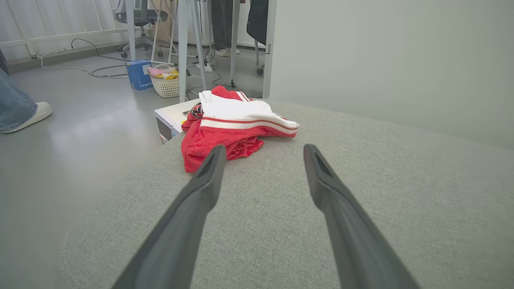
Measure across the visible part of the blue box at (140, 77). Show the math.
Real span ≈ 19.5 cm
Endpoints: (137, 60), (143, 89)
Apparent span = √((143 − 137)² + (89 − 60)²) = 30 px
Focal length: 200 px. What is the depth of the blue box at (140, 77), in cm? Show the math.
Distance from the camera = focal length × real span / apparent span = 200 × 19.5 / 30 = 130.0 cm
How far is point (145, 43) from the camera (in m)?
2.22
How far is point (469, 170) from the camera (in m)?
0.28
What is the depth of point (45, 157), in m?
0.84
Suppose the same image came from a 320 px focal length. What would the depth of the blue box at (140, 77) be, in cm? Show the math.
Distance from the camera = focal length × real span / apparent span = 320 × 19.5 / 30 = 208.0 cm
